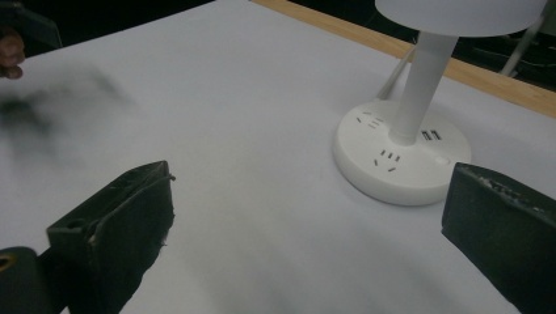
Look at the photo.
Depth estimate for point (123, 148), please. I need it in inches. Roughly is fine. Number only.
12

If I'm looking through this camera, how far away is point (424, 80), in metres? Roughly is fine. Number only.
0.21

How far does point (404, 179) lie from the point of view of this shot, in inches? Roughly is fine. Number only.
9

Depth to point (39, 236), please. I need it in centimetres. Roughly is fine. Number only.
23

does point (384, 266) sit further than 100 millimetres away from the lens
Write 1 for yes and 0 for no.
1

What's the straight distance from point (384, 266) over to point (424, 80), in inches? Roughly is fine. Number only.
5

